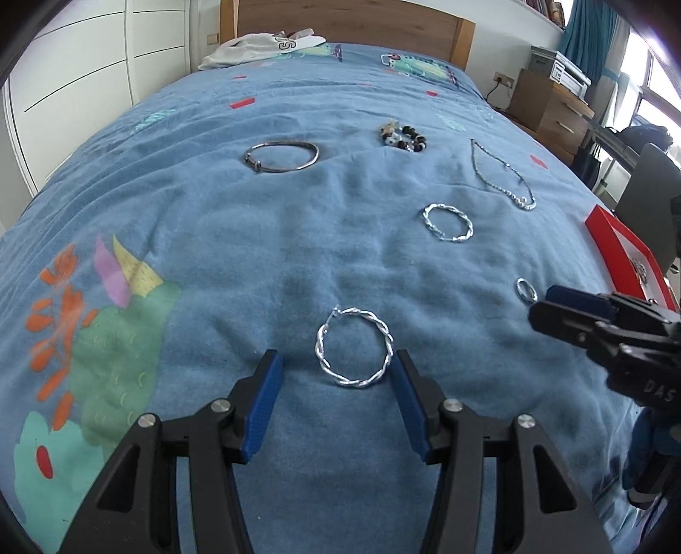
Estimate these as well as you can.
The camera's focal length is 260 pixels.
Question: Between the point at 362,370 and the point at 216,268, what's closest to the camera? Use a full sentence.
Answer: Of the point at 362,370 and the point at 216,268, the one in front from the camera's view is the point at 362,370.

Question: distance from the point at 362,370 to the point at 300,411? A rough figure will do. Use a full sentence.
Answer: The Euclidean distance from the point at 362,370 to the point at 300,411 measures 3 centimetres.

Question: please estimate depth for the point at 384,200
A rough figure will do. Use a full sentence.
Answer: The point at 384,200 sits 18 centimetres from the camera.

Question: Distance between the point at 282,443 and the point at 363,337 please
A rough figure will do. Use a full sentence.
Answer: A string stretched from the point at 282,443 to the point at 363,337 would measure 6 centimetres.

